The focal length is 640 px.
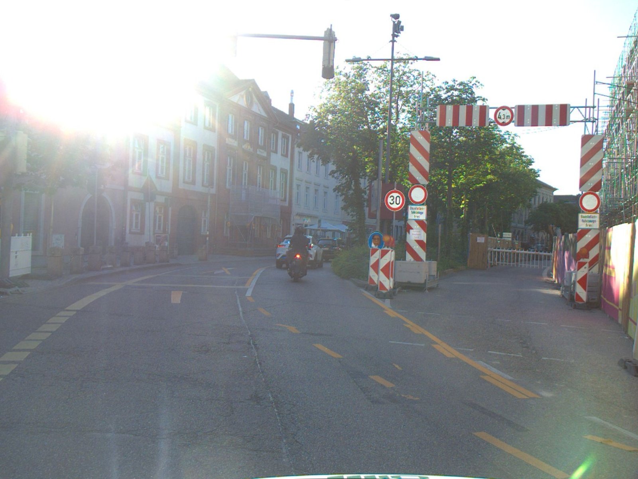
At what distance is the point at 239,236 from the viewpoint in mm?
50064

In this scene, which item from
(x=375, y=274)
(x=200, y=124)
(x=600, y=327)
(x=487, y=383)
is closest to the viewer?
(x=487, y=383)

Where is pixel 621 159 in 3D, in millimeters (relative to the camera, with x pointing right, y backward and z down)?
(16592, -34698, -4155)

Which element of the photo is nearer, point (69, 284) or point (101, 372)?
point (101, 372)

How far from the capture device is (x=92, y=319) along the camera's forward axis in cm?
1024

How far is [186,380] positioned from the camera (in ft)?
21.0

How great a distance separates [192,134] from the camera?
43.9 m

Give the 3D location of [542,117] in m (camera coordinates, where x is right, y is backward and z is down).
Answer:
(6.61, -18.83, -3.46)

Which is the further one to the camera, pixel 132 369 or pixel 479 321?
pixel 479 321

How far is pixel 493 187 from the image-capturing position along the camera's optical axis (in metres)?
48.9

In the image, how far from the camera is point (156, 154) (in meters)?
40.0

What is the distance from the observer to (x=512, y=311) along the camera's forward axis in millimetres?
13670

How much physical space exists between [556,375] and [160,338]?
16.6 feet

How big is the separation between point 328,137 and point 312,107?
1742 millimetres

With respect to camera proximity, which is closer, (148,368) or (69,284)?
(148,368)

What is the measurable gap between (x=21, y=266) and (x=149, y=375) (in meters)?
10.8

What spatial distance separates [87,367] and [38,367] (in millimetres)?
518

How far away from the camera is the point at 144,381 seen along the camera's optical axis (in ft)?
20.6

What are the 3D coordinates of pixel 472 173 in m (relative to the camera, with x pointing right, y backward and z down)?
(10.11, -42.00, -4.15)

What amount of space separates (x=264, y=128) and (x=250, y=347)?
47.1m

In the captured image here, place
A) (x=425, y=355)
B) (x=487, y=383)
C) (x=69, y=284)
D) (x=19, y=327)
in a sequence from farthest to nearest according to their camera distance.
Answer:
(x=69, y=284) → (x=19, y=327) → (x=425, y=355) → (x=487, y=383)

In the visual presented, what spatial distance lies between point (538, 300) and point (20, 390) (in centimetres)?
1382

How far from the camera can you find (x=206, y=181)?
151 feet
